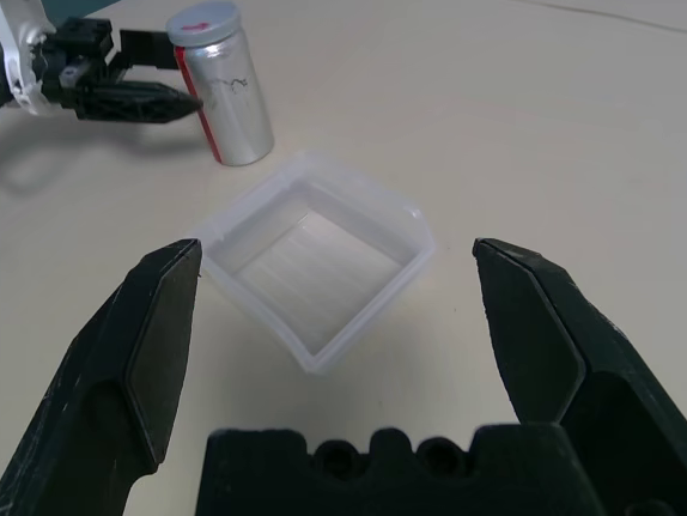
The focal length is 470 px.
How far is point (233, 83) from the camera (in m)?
0.34
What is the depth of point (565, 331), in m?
0.08
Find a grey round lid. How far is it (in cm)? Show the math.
Position in the image: (205, 24)
Endpoints: (169, 35), (238, 12)
Size in pixels = √((238 − 169)² + (35 − 12)²) = 73 px
Physical size ≈ 4.9 cm
Distance = focal length × physical size ÷ size in pixels = 470 × 4.9 ÷ 73 = 31.5 cm
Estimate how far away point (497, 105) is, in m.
0.36
